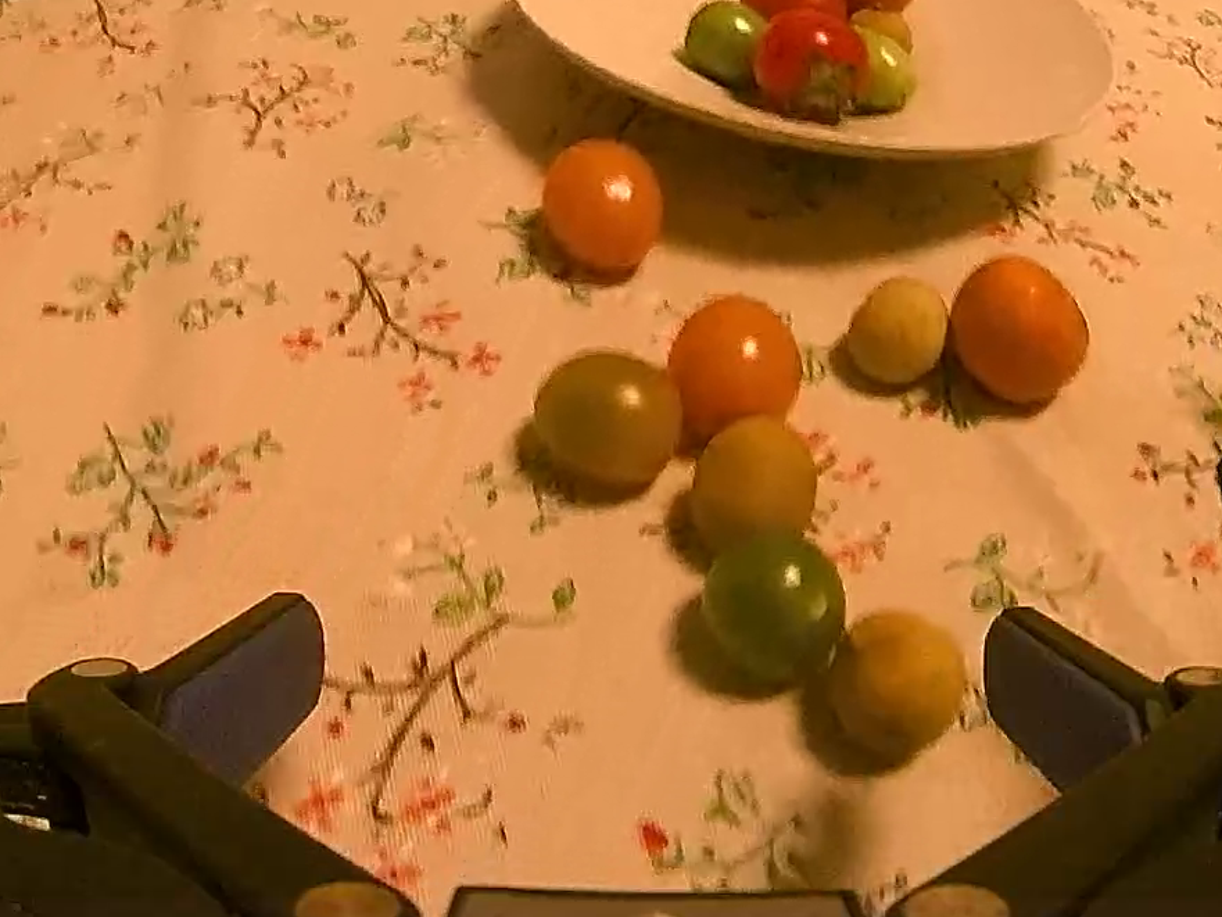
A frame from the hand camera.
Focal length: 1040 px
Someone directly behind the camera, looking where it looks, wants to face the orange fruit at [1020, 333]. Should they turn left or right?

Right

If the robot turns its camera a little to the right, does the orange fruit at [1020, 333] move toward the middle of the view?

Yes

